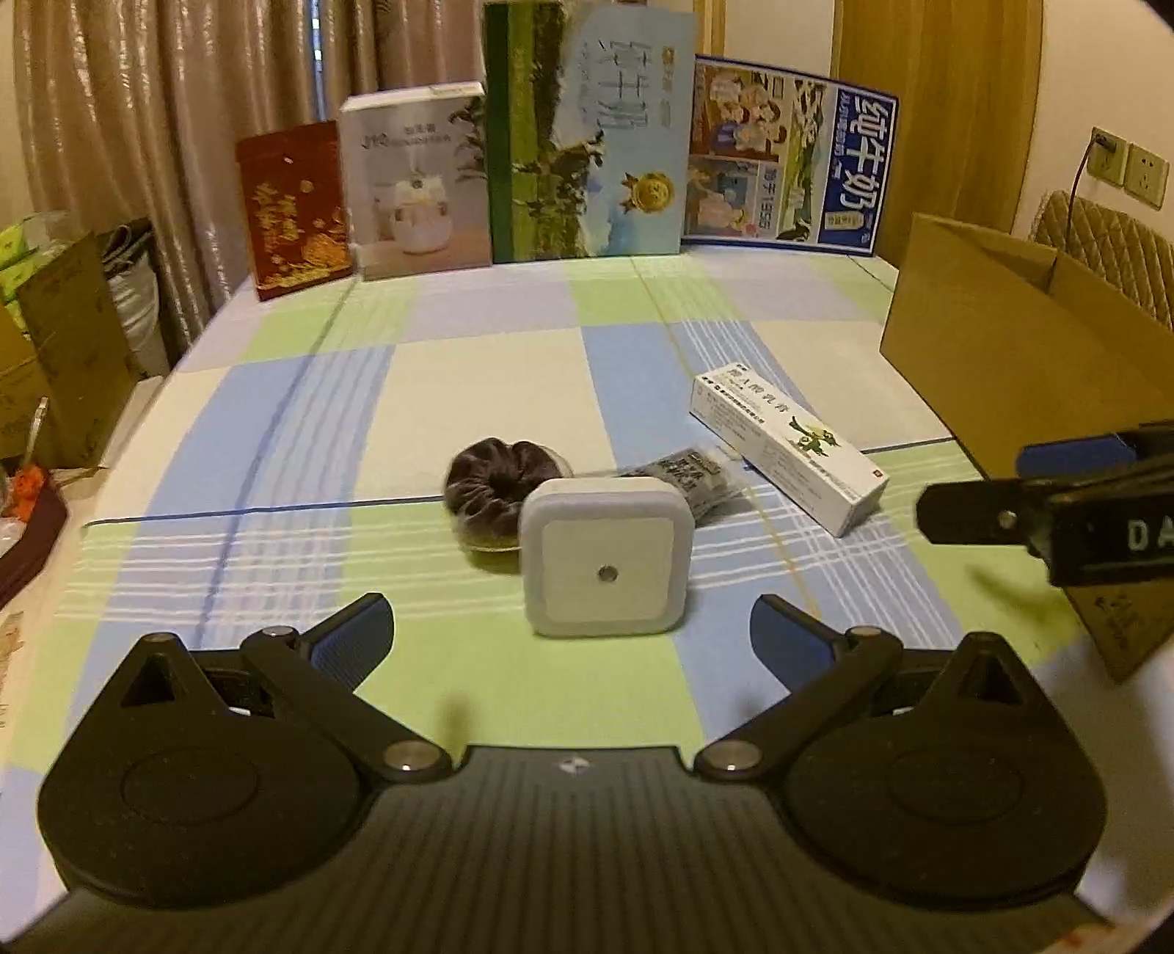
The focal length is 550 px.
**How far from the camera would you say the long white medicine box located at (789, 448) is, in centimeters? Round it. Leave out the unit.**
28

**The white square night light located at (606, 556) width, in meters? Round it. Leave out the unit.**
0.06

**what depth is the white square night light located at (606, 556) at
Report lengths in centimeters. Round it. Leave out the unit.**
20

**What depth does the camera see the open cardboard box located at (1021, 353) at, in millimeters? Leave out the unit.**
246

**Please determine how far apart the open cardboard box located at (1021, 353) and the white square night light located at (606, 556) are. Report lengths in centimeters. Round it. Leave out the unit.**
28

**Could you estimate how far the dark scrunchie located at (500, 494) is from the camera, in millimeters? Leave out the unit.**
252

